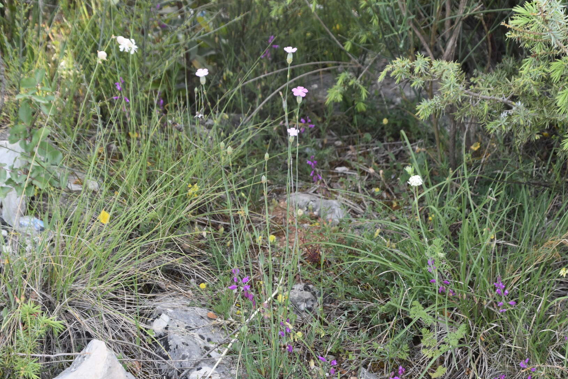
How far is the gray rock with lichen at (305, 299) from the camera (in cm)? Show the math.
Edge pixels: (288, 298), (318, 298)
True size ≈ 13.3 cm
Apparent size = 318 − 288 = 30 px
Focal length ≈ 550 px
Depth = focal length × true size / apparent size = 550 × 13.3 / 30 = 243.8 cm
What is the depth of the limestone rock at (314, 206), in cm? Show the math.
Edge pixels: (291, 193), (344, 217)
True size ≈ 31.8 cm
Apparent size = √((344 − 291)² + (217 − 193)²) = 58 px
Depth = focal length × true size / apparent size = 550 × 31.8 / 58 = 301.6 cm
